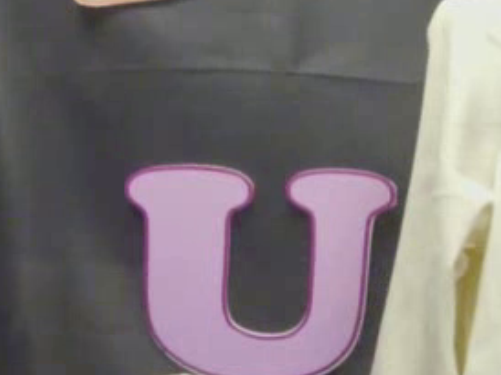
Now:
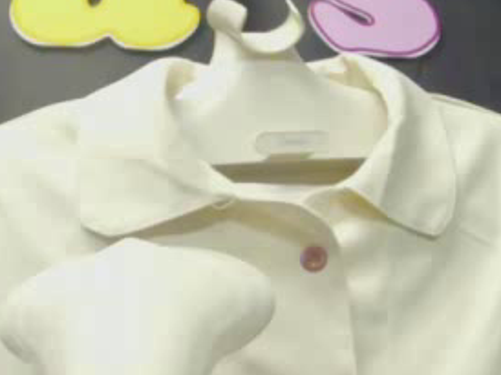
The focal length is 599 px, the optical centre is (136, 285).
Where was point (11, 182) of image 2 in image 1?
out of view
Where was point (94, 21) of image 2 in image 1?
out of view
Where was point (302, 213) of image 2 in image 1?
out of view
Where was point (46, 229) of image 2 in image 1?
out of view
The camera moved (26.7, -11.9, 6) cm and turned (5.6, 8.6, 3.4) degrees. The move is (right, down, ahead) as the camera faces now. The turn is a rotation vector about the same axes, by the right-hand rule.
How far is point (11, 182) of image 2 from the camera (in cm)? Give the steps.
Match in image 1: out of view, so can't triangulate
Depth: about 32.5 cm
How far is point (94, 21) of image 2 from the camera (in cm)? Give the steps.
Match in image 1: out of view, so can't triangulate
Depth: about 65.5 cm
